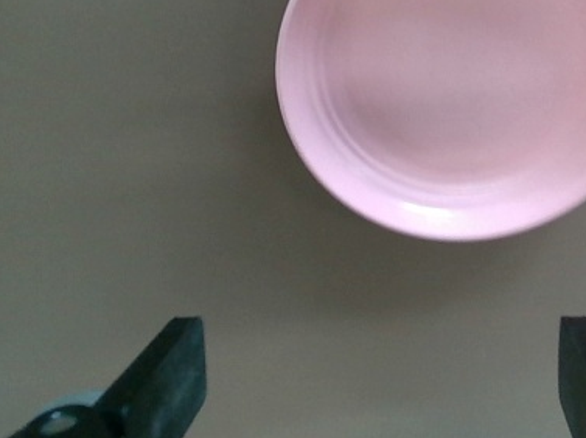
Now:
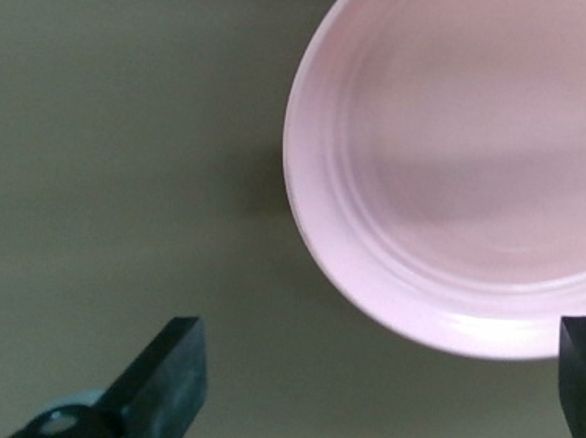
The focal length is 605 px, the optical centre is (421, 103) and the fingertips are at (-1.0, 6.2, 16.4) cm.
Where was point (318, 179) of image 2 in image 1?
[304, 102]
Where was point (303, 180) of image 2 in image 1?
[293, 102]
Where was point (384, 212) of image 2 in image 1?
[357, 129]
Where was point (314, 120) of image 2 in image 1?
[299, 54]
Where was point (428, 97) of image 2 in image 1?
[385, 38]
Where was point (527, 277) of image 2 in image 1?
[472, 179]
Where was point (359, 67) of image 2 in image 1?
[330, 16]
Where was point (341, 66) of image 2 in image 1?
[316, 15]
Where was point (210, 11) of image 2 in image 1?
out of view
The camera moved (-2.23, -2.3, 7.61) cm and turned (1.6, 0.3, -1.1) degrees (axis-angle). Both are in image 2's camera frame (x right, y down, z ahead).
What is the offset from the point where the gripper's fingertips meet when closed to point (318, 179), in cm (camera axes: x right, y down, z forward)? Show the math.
In image 1: (304, 102)
Lens distortion: small
Without the rotation = (304, 102) rotated by (-1.6, -0.3, 1.1) degrees = (301, 117)
Disparity in y = 117 - 179 = -62 px
Pixels from centre = 117 - 103 = 14 px
Depth = (focal length · move down - pixels from centre · move ahead) / disparity = (605 · (-2.3) - 14 · 7.61) / (-62) = (-1391.5 - 106.54) / (-62) = -1498.04 / (-62) = 24.2 cm
Right of the camera = (x - centre x) · depth / focal length = (318 - 421) · 24.2 / 605 = -4.1 cm
Down from the camera = (y - centre y) · depth / focal length = (179 - 103) · 24.2 / 605 = 3.0 cm
From the fingertips = (right, down, depth) - fingertips = (-4.1, 3.0, 24.2) - (-1.0, 6.2, 16.4) = (-3.1, -3.2, 7.8) cm
If I closed now, would that point be between the fingertips? no
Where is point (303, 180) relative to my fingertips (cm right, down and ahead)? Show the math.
In image 1: (293, 102)
Lens distortion: small
Without the rotation = (293, 102) rotated by (-1.6, -0.3, 1.1) degrees = (290, 116)
Disparity in y = 116 - 180 = -64 px
Pixels from centre = 116 - 103 = 13 px
Depth = (focal length · move down - pixels from centre · move ahead) / disparity = (605 · (-2.3) - 13 · 7.61) / (-64) = (-1391.5 - 98.93) / (-64) = -1490.43 / (-64) = 23.3 cm
Right of the camera = (x - centre x) · depth / focal length = (303 - 421) · 23.3 / 605 = -4.5 cm
Down from the camera = (y - centre y) · depth / focal length = (180 - 103) · 23.3 / 605 = 3.0 cm
From the fingertips = (right, down, depth) - fingertips = (-4.5, 3.0, 23.3) - (-1.0, 6.2, 16.4) = (-3.5, -3.2, 6.9) cm
If I closed now, would that point be between the fingertips? no
